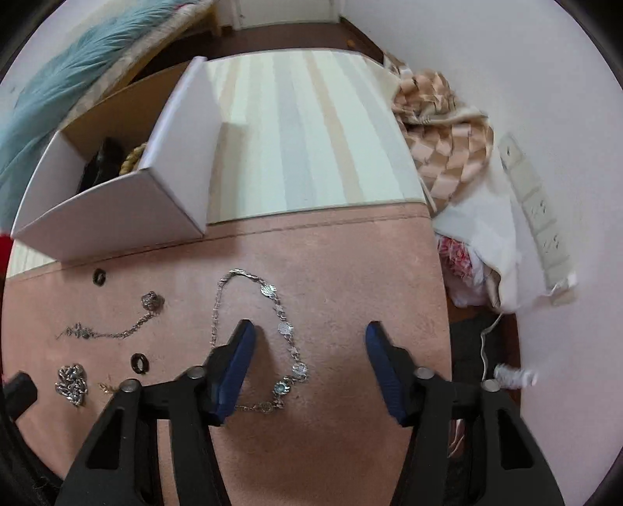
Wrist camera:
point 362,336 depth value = 123 mm.
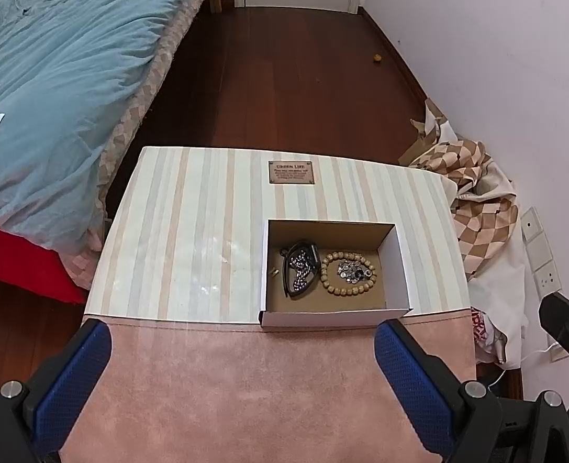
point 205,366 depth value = 362 mm.
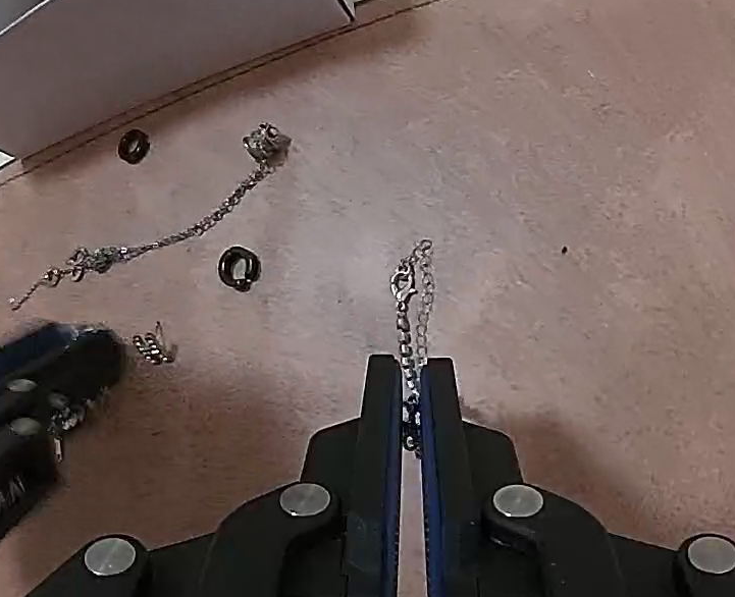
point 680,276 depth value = 150 mm.
